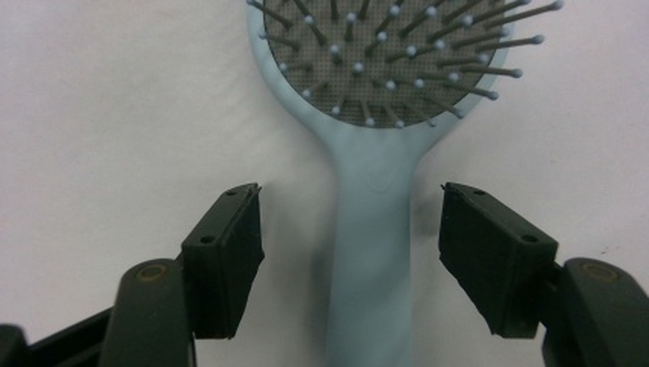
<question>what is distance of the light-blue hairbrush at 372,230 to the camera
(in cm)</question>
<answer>8.9 centimeters</answer>
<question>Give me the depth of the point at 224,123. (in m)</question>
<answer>0.110 meters</answer>
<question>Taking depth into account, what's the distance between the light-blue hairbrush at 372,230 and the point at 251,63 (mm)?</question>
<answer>66 millimeters</answer>
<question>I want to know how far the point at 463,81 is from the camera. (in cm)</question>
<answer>8.3 centimeters</answer>
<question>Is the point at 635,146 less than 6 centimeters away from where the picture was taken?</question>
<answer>no</answer>
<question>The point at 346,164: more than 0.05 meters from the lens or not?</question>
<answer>yes</answer>
